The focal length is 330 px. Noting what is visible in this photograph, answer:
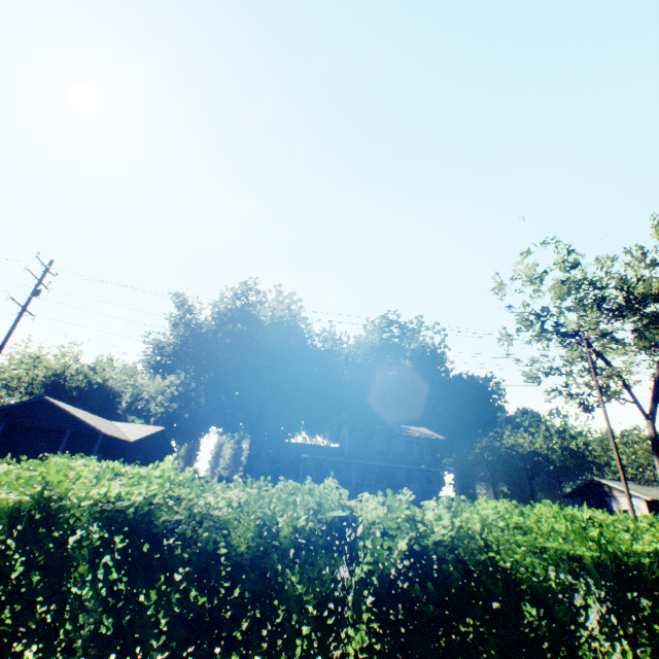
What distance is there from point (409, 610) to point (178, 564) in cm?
163

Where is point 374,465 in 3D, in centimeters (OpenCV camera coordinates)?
(496, 1510, 3647)

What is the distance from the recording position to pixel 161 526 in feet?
7.83

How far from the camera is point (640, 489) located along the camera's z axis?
35938mm

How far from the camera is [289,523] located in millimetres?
2609

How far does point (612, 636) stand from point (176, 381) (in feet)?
231

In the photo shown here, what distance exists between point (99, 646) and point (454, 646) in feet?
7.69

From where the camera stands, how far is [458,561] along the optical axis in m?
2.58

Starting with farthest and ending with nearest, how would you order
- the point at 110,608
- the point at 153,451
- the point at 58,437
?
1. the point at 153,451
2. the point at 58,437
3. the point at 110,608

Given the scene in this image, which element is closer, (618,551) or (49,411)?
(618,551)

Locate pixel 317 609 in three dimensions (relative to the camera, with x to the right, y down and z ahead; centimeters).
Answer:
(-8, 199, 235)

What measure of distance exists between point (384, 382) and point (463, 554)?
6227 cm

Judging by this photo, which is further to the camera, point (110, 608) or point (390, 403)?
point (390, 403)

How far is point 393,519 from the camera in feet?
8.56

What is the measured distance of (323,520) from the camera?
2615 mm

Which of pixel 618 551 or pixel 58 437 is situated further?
pixel 58 437

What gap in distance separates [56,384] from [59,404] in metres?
35.7

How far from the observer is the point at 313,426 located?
55875mm

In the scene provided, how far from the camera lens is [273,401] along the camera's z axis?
57594 mm

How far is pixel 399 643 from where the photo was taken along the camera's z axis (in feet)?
7.38

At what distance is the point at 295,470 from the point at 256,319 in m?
25.3

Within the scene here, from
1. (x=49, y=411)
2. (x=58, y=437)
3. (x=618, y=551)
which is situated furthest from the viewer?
(x=58, y=437)

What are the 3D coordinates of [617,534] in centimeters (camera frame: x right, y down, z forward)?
(262, 187, 300)
